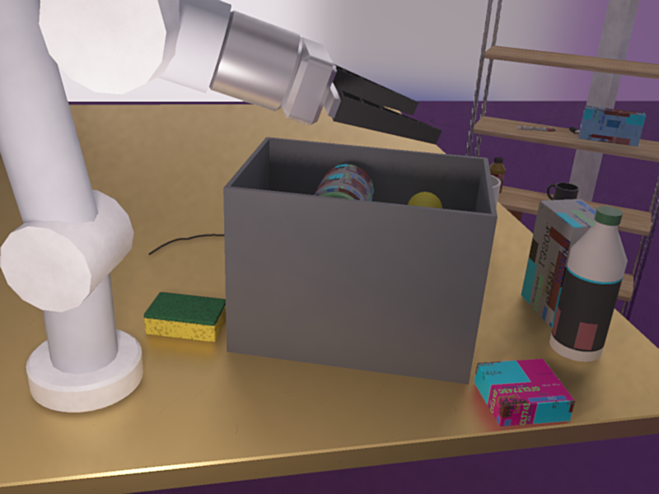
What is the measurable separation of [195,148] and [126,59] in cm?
108.6

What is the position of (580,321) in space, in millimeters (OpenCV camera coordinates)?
(313, 93, 847)

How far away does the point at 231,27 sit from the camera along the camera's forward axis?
1.703 feet

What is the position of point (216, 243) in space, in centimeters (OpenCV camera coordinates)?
(-18.8, -0.6, 112.4)

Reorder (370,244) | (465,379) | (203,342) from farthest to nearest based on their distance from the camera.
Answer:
(203,342)
(465,379)
(370,244)

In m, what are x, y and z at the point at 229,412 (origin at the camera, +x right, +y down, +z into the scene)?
(-0.110, 0.182, 0.748)

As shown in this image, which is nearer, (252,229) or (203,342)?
(252,229)

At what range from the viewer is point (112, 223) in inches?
28.09

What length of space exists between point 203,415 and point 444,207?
0.423 meters

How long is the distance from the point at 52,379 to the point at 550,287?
2.105 feet

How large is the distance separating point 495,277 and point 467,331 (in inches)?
11.88

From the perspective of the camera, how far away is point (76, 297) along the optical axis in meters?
0.675

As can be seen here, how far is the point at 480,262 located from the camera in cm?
74.3

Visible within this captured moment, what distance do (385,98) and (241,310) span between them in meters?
0.330

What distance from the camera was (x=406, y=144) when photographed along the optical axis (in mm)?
1669

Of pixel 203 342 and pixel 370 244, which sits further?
pixel 203 342

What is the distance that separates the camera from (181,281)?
1005 mm

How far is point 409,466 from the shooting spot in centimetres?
181.7

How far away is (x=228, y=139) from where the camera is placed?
1.634 metres

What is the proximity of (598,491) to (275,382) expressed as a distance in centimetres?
132.6

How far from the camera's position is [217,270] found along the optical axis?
1.040 m

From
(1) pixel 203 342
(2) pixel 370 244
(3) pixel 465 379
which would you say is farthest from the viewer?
(1) pixel 203 342
